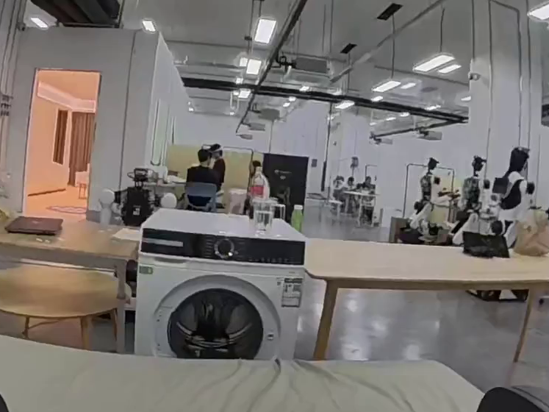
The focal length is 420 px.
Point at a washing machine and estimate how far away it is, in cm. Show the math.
Position in the image: (220, 287)
Edges: (137, 280), (301, 292)
Size in the image = sqrt((301 - 137)**2 + (292 - 280)**2) = 164 px
Actual size ~ 57.3 cm
Depth = focal length * actual size / size in the image = 420 * 57.3 / 164 = 146.7 cm
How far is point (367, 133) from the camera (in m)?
7.842
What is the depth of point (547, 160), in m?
5.489
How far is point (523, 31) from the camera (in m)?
5.508
